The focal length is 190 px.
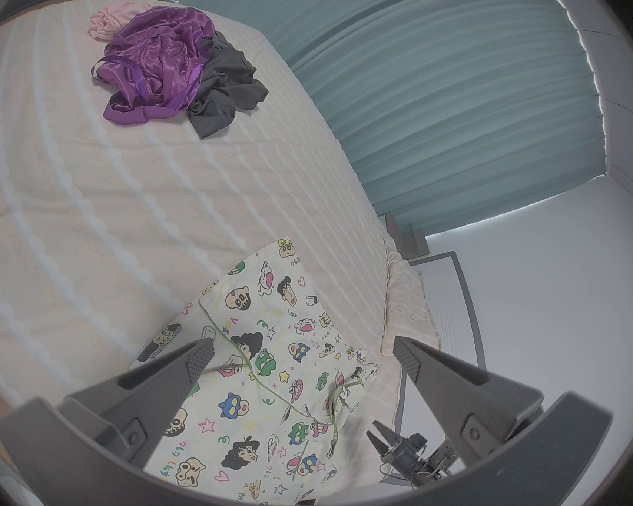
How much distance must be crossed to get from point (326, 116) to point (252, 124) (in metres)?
1.037

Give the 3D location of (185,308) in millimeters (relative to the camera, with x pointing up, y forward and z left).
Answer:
(-74, 212, 169)

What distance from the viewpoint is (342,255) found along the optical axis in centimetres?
63.9

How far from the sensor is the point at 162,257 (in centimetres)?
20.2

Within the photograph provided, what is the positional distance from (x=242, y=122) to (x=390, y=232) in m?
1.420

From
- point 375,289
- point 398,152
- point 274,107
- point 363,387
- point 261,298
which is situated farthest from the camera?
point 398,152

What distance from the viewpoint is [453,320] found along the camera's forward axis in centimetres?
96.4

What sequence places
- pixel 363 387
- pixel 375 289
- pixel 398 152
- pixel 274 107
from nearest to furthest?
1. pixel 363 387
2. pixel 274 107
3. pixel 375 289
4. pixel 398 152

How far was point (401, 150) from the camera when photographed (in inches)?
48.64

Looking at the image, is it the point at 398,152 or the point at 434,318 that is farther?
the point at 398,152

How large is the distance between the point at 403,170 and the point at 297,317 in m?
1.405

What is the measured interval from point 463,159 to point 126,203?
175.6cm

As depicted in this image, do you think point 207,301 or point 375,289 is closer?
point 207,301

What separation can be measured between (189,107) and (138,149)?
5.67 inches

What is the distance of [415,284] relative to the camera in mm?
1161

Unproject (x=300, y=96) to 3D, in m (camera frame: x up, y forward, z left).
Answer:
(0.779, 0.779, 0.070)

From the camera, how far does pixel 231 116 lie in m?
0.301

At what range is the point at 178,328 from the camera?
19.6cm

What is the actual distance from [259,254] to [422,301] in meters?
1.122

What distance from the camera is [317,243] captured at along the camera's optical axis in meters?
0.528

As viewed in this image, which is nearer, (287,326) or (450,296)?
(287,326)

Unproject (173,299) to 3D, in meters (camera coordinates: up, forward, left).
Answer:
(-0.061, 0.201, 0.180)

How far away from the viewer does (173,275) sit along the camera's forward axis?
0.688 feet
